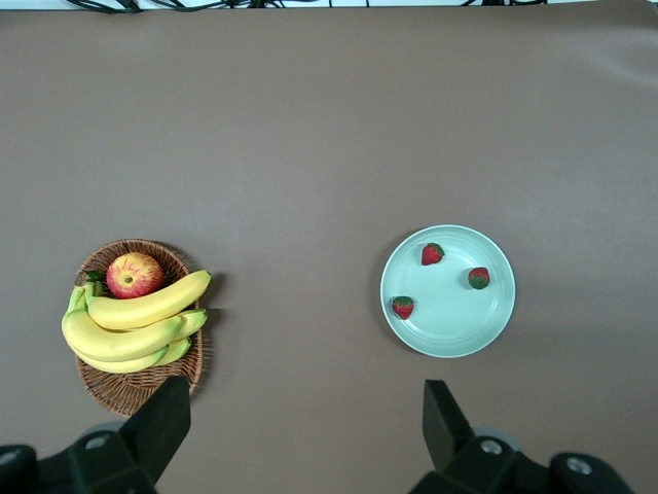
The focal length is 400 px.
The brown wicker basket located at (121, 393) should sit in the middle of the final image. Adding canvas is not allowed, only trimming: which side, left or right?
right
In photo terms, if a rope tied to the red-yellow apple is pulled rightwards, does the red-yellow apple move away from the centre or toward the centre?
toward the centre
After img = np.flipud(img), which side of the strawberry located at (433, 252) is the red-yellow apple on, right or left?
left
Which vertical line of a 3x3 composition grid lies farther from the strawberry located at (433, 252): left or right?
left
